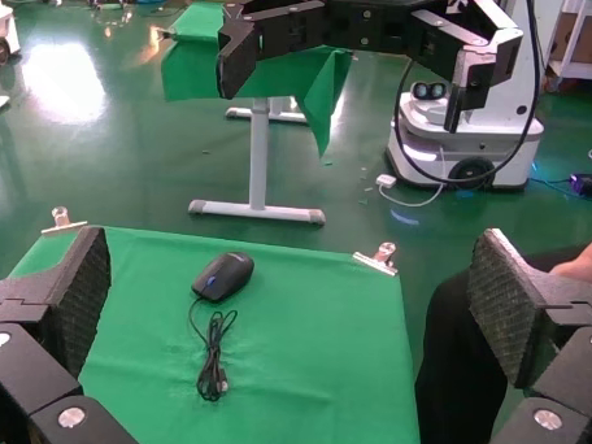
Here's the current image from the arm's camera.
Input: distance camera the surface at [61, 157]
Output: 2.20 metres.
Input: Report the depth value at the mouse at [222, 275].
Output: 0.77 metres.
Input: What's the distance to the surface at [29, 169] from the camera position?
Output: 2.11 metres.
Input: I'd like the distance from the camera to the surface at [353, 297].
Output: 0.80 metres.
Input: How far from the camera would you say the surface at [197, 182] is?
Output: 2.14 metres.
Input: If you measured from the camera, would the surface at [55, 66] or the surface at [284, 427] be closer?
Output: The surface at [284, 427].
Input: How far off is the surface at [174, 395] from whoever took this picture?
Output: 0.64 metres.
Input: Report the point-to-point distance between the mouse at [222, 275] and the surface at [353, 297].
Output: 0.18 metres.
